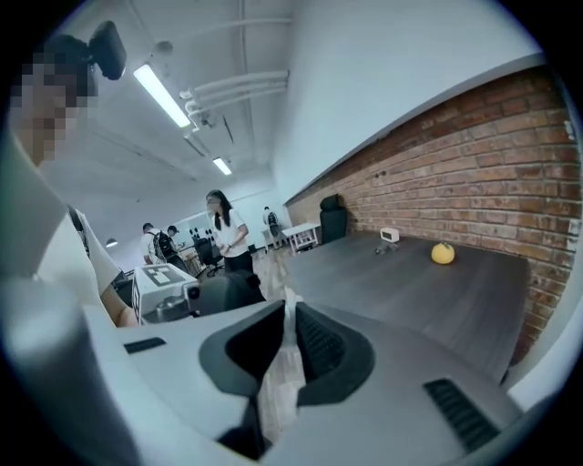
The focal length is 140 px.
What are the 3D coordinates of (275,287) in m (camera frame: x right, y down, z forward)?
(-0.286, 0.874, 2.156)

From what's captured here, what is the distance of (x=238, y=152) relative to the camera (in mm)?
3411

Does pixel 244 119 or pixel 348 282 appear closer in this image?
pixel 348 282

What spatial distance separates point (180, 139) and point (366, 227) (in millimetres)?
3810

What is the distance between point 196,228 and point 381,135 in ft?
18.98

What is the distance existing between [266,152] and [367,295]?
445.5 centimetres

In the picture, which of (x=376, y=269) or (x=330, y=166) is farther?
(x=330, y=166)

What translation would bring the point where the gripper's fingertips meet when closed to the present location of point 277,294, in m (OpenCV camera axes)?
(-0.225, 0.846, 1.824)

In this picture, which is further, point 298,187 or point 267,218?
point 267,218

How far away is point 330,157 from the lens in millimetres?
1138

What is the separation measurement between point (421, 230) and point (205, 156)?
3563 mm

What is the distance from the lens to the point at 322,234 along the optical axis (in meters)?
1.68

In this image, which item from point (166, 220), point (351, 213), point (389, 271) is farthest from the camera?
point (166, 220)

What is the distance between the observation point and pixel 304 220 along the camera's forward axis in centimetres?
315.3

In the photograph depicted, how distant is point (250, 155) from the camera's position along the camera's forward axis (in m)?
3.82

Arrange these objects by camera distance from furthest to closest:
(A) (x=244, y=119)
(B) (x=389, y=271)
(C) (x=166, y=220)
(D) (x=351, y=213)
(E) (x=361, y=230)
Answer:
(C) (x=166, y=220), (A) (x=244, y=119), (D) (x=351, y=213), (E) (x=361, y=230), (B) (x=389, y=271)

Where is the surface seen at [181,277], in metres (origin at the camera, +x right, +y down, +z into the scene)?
(-0.169, 0.066, 0.170)

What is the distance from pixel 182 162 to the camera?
295.4 centimetres

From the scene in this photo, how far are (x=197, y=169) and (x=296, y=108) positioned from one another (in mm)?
3922

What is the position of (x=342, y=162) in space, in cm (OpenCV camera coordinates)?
(48.2, -69.2, 119.5)

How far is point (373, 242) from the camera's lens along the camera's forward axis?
2.808 feet

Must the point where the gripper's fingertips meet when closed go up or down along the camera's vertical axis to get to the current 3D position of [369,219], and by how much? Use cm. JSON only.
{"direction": "up", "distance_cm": 17.8}

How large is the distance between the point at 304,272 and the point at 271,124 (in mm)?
3239

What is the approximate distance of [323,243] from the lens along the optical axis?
1.68 meters

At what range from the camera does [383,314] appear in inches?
13.17

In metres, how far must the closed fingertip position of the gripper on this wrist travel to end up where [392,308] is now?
0.43

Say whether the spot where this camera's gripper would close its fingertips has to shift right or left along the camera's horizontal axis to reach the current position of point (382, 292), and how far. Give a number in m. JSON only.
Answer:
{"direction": "right", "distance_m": 0.328}
